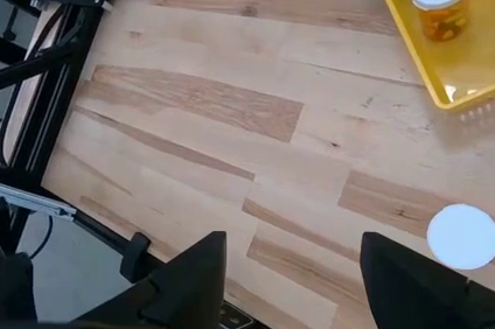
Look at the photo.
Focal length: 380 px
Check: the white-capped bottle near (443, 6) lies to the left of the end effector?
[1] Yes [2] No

[2]

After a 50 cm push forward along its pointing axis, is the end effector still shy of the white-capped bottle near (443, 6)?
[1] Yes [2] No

[2]

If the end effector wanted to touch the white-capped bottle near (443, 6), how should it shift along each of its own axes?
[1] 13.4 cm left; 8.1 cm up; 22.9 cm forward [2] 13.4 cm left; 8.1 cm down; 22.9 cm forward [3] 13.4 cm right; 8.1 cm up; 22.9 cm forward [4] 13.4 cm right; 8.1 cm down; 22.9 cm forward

[3]

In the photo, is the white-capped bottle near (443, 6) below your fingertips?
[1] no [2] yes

[1]

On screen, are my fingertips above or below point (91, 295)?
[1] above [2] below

[1]

